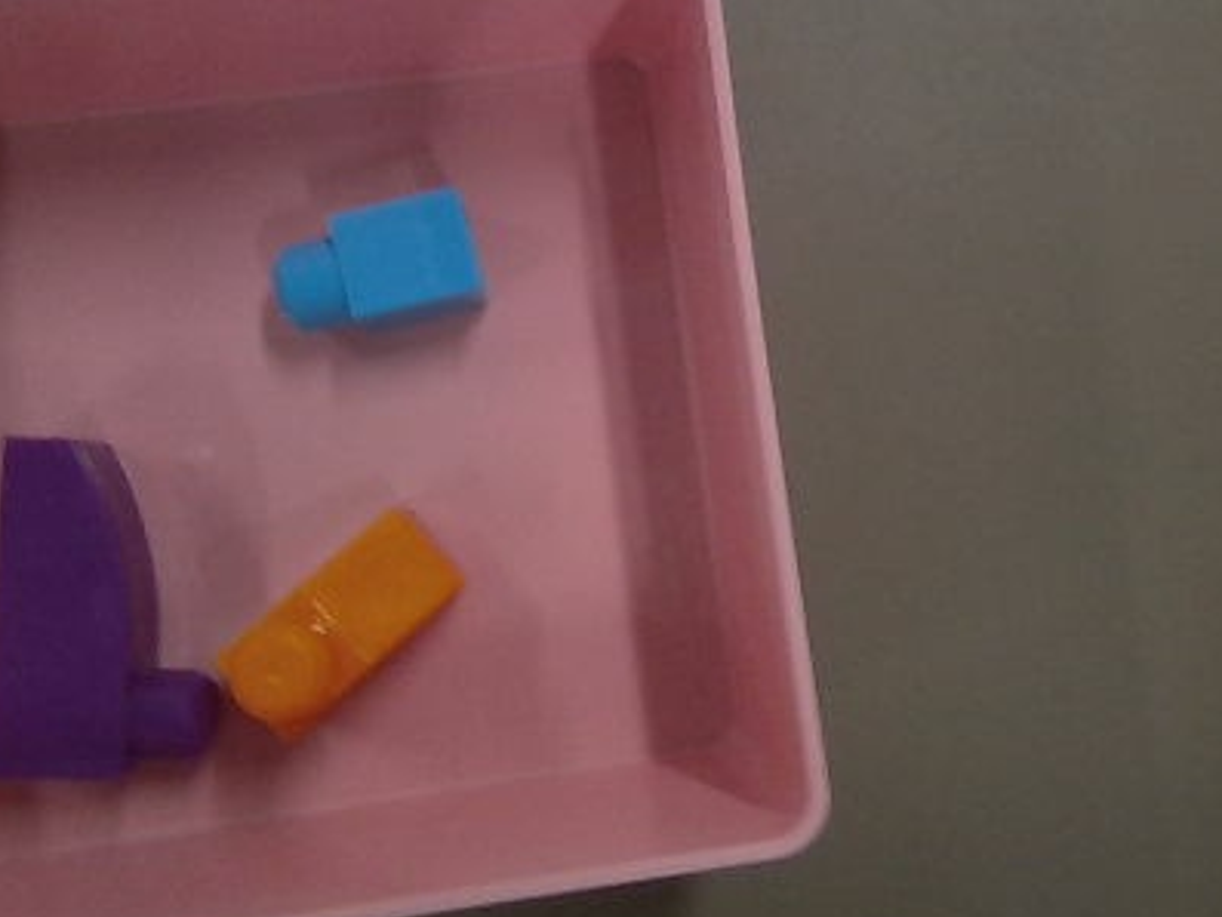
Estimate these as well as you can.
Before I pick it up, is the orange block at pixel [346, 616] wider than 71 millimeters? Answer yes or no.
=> No
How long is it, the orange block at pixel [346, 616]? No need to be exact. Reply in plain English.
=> Somewhere around 71 millimeters.
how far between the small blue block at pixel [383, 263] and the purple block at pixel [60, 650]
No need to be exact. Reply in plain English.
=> That's roughly 140 millimeters.
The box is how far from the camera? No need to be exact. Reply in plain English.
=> That's 351 millimeters.
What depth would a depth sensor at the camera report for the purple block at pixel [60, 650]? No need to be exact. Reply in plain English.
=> About 395 millimeters.
